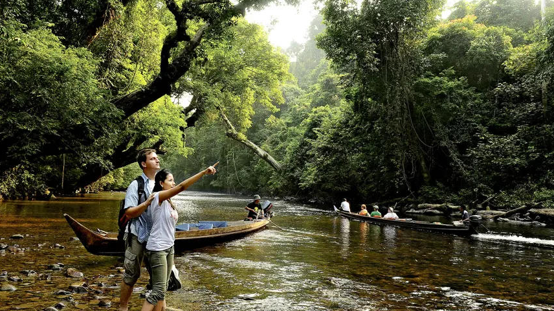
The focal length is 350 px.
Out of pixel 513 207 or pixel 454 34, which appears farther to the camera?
pixel 454 34

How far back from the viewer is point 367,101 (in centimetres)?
2479

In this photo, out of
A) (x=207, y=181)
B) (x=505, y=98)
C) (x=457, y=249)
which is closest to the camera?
(x=457, y=249)

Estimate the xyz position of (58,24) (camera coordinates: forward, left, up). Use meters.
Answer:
(15.47, 9.72, 5.80)

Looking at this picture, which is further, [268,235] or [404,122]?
[404,122]

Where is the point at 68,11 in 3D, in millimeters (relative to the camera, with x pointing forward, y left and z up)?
(15568, 9338, 6409)

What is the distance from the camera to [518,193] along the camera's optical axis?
18.5 meters

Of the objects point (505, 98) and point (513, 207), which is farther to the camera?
point (505, 98)

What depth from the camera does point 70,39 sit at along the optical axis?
1580 cm

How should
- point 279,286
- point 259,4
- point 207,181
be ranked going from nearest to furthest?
point 279,286 < point 259,4 < point 207,181

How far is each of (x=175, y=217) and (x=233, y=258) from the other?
168 inches

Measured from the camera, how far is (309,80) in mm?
65110

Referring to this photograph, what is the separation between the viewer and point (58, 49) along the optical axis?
40.2 ft

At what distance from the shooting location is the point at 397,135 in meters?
21.4

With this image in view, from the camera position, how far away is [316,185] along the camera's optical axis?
30796 mm

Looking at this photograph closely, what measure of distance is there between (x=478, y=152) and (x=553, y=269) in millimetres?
13397

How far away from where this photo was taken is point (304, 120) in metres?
37.1

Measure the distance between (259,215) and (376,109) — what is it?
12949 millimetres

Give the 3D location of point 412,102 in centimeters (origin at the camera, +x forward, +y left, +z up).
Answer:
(2203, -843, 332)

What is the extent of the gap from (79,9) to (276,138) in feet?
106

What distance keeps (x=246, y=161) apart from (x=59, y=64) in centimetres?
4192

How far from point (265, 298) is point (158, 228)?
2.18 meters

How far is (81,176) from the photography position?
76.4 ft
